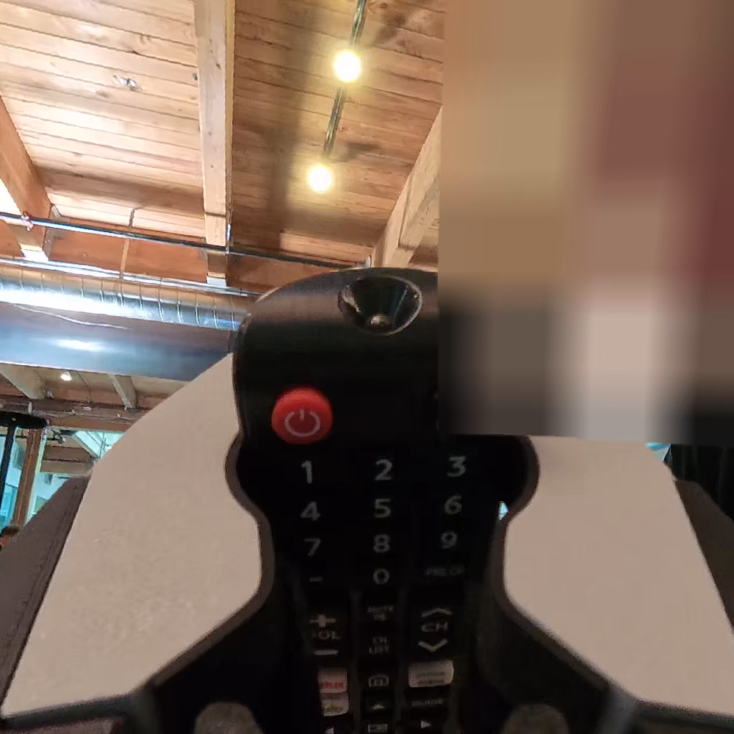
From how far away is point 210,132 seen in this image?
9.995ft

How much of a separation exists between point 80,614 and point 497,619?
0.163 feet

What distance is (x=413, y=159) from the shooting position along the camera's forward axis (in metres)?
3.709

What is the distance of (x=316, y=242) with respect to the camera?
4645 millimetres

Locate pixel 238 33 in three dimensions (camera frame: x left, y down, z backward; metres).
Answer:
(0.610, -1.583, -2.965)

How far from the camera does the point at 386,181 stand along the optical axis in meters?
3.927

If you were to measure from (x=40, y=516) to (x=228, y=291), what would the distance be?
4.405 metres

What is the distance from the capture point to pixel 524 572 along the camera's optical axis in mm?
72

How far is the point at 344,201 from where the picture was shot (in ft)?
13.609

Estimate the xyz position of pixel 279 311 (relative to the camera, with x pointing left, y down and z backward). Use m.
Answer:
(0.014, -0.009, -0.095)

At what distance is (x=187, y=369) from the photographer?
4.616m

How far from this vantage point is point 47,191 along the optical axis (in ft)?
13.816

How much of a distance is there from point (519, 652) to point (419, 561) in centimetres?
4.4

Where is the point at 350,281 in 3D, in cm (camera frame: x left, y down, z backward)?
(0.2, -1.3, -9.6)

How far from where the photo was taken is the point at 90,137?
12.110 ft
